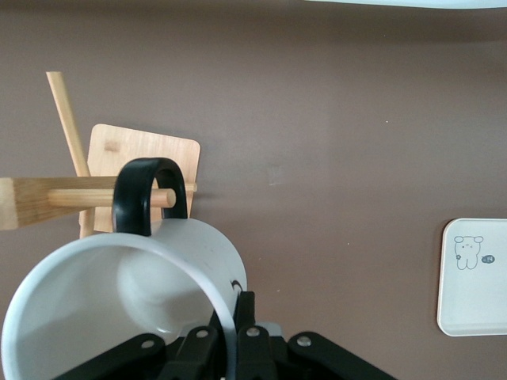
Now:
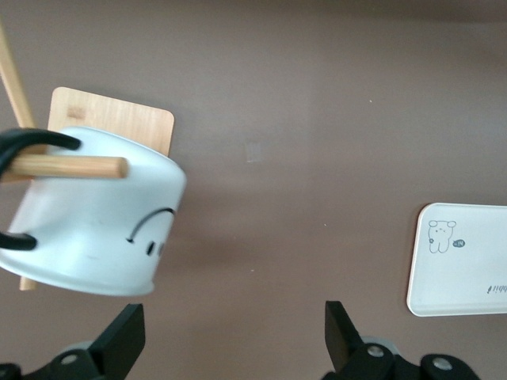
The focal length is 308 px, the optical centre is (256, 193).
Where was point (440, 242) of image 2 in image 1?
[467, 258]
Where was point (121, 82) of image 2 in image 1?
[152, 117]
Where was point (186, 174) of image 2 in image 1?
[213, 199]
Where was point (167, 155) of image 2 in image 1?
[194, 181]
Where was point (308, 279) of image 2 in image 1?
[334, 298]
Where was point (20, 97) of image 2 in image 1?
[75, 139]
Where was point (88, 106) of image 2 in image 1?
[122, 140]
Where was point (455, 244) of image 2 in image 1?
[484, 260]
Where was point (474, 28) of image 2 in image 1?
[485, 46]
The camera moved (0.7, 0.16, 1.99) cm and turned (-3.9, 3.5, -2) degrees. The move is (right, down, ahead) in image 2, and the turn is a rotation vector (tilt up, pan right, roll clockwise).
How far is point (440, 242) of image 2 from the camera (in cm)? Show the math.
Same point in image 1: (467, 258)
Lens distortion: small
Without the rotation = (467, 258) rotated by (3.9, -3.5, 2) degrees = (436, 241)
Disparity in x = 436 - 440 = -4 px, too small to triangulate
Depth ≈ 57.2 cm
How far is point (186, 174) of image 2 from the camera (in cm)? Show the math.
Same point in image 1: (213, 199)
Lens distortion: small
Without the rotation = (213, 199) rotated by (3.9, -3.5, 2) degrees = (194, 176)
Disparity in x = 194 - 186 = 8 px, too small to triangulate
Depth ≈ 46.8 cm
